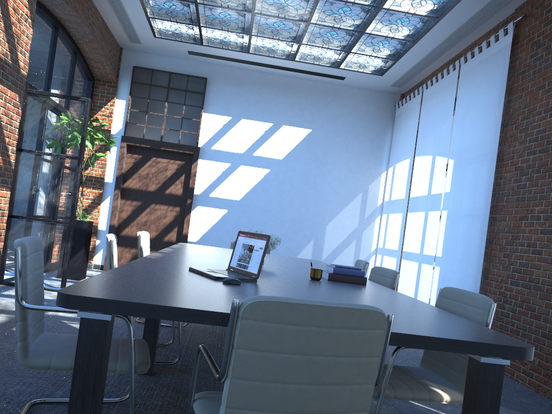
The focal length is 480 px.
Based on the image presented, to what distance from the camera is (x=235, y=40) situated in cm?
776

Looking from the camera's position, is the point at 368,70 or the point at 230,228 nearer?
the point at 368,70

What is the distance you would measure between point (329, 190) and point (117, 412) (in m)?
6.88

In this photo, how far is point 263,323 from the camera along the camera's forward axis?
57.5 inches

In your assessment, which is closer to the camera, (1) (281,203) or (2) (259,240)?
(2) (259,240)

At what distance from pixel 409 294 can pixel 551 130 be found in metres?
3.39

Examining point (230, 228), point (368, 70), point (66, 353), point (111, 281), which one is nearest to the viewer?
point (111, 281)

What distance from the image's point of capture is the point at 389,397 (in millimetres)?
2437

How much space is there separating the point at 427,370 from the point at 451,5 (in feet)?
15.0

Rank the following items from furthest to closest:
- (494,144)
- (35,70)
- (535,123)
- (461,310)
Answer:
(35,70) → (494,144) → (535,123) → (461,310)

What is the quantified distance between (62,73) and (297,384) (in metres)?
7.21

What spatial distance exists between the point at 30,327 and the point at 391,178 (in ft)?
24.4

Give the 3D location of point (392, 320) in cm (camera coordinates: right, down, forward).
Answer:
(39, 38, 160)

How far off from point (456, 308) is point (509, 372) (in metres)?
2.45

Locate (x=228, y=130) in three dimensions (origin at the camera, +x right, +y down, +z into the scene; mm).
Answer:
(-880, -1405, 8973)

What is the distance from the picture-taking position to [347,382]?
156cm

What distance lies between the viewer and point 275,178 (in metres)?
9.03

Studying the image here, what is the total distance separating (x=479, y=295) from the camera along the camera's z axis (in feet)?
8.76

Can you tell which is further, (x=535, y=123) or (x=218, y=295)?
(x=535, y=123)

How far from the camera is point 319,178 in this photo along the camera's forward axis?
29.9ft

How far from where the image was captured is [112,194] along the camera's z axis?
8.73 m

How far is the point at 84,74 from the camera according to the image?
330 inches

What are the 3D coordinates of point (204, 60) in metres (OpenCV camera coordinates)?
(-1.30, -2.65, 8.91)
